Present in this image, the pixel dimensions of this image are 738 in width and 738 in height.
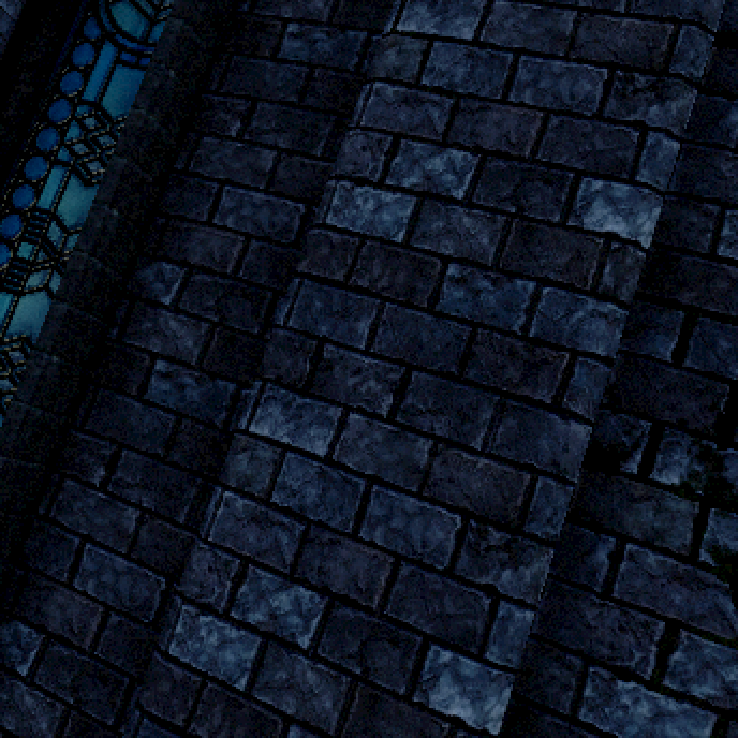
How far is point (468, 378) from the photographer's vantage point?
217 centimetres

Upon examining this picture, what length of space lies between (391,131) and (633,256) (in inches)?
34.1

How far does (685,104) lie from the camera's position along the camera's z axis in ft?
7.55

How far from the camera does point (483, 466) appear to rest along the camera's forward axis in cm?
212

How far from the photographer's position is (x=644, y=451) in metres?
2.36

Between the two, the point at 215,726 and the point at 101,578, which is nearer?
the point at 215,726

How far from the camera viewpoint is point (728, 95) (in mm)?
2573

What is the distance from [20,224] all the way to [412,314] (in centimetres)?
228

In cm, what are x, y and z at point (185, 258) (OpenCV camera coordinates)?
(-75, -44, 267)

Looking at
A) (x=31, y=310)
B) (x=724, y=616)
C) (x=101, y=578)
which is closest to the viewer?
(x=724, y=616)

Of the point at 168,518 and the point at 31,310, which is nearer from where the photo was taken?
the point at 168,518

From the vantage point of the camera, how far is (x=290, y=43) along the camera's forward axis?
9.23 ft

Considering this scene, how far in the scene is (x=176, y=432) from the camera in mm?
2533

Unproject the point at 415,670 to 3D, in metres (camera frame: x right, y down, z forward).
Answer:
(0.12, 0.87, 2.02)

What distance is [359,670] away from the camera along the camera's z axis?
2.04 meters

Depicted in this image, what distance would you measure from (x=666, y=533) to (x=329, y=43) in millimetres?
2180

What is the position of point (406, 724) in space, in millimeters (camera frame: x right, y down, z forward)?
(92, 1012, 1996)

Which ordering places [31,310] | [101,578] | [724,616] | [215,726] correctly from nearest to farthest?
[215,726], [724,616], [101,578], [31,310]

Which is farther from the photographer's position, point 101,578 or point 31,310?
point 31,310

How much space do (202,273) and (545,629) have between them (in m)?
1.74

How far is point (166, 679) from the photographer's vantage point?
2082 millimetres

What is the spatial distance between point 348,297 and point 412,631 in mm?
1044

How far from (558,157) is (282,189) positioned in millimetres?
1018
